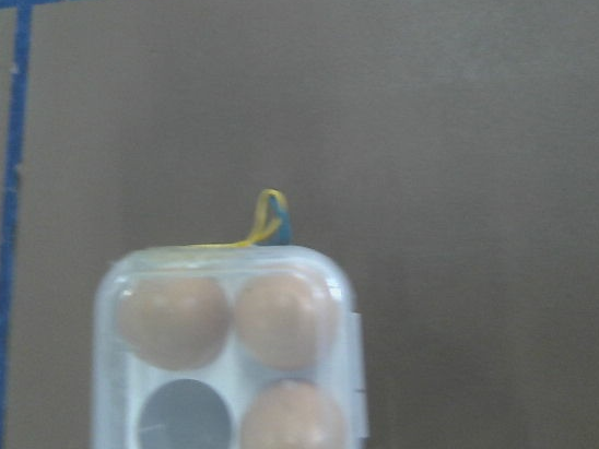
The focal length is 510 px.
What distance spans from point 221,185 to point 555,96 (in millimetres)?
173

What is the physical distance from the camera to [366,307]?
9.59 inches

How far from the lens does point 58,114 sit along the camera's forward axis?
0.953ft

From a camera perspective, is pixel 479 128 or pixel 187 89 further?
pixel 187 89

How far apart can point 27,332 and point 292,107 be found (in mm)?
184

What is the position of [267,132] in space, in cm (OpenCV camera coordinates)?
(-1.7, -4.8, 26.7)

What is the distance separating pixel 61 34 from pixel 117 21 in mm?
35

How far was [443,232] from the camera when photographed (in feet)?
0.80

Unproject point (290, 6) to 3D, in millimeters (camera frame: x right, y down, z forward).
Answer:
(-5, -119, 276)

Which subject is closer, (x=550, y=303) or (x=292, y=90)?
(x=550, y=303)

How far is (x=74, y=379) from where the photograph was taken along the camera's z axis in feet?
0.86

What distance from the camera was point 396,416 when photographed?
0.23 m

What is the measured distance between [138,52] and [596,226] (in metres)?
0.26

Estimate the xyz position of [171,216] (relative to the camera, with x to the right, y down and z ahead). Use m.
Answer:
(-0.068, -0.004, 0.269)

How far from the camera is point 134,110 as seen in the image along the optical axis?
282mm

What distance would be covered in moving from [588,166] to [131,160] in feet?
0.76

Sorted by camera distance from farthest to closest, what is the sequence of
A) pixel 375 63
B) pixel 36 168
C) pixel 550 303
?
pixel 36 168 > pixel 375 63 > pixel 550 303

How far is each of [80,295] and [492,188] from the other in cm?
21.8

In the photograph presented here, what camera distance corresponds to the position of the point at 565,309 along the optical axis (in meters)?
0.23

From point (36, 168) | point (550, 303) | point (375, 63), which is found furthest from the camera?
point (36, 168)

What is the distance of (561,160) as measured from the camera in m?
0.24

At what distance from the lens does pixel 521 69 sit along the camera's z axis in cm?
24.9

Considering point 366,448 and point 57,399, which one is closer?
point 366,448
